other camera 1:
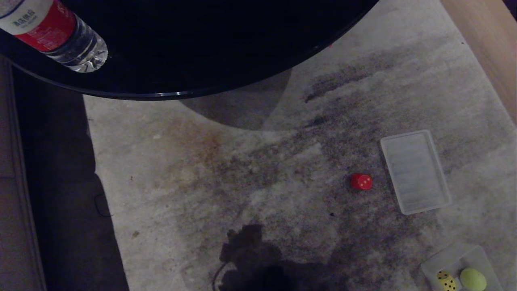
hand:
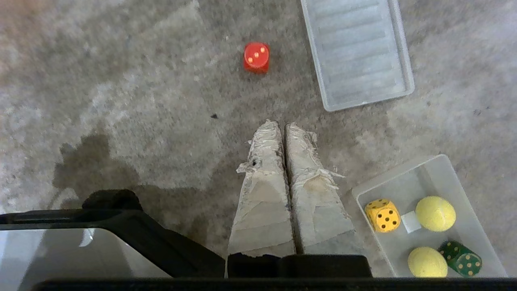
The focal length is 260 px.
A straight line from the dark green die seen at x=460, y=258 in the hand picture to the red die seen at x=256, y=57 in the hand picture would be 53.7 centimetres long.
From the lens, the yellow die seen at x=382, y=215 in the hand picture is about 48.9 centimetres away.
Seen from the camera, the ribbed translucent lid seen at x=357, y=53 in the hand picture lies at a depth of 52.3 centimetres.
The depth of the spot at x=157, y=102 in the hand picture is 56.1 centimetres.
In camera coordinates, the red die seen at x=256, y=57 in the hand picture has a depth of 48.9 centimetres.
